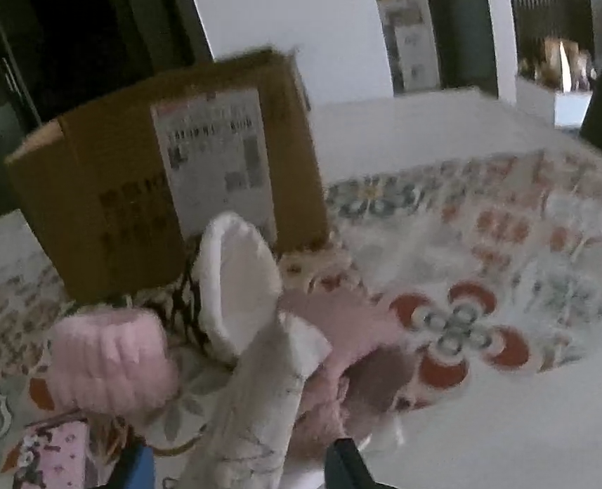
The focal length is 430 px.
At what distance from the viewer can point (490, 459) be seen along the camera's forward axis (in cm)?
18.1

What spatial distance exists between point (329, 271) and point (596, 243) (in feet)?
0.77

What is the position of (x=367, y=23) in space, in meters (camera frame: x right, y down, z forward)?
(0.255, -0.798, 1.400)

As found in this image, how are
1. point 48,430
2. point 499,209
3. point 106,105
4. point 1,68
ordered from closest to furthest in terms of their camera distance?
point 48,430, point 499,209, point 106,105, point 1,68

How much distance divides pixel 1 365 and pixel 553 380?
42.7 centimetres

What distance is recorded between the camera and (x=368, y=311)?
23.1cm

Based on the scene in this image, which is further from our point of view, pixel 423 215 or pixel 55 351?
pixel 423 215

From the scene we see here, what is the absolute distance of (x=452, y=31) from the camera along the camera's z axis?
10.034 feet

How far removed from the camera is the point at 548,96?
200.9cm

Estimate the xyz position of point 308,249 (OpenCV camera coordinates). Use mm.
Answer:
(6, 4, 362)

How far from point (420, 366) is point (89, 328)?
19.1 centimetres

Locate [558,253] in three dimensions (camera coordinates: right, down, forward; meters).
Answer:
(0.208, -0.004, 0.306)

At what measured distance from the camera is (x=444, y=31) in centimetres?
316.4

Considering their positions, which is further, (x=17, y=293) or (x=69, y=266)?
(x=17, y=293)

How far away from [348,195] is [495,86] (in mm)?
2865

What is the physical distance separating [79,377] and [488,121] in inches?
23.30

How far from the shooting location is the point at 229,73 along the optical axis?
1.335 ft

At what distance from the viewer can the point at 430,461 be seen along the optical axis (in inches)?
7.37

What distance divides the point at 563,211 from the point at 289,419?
34.0cm

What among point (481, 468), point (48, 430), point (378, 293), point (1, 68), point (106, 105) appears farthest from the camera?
point (1, 68)

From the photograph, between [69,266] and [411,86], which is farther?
[411,86]

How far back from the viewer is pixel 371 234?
36.5cm

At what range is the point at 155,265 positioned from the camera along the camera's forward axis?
0.35 m
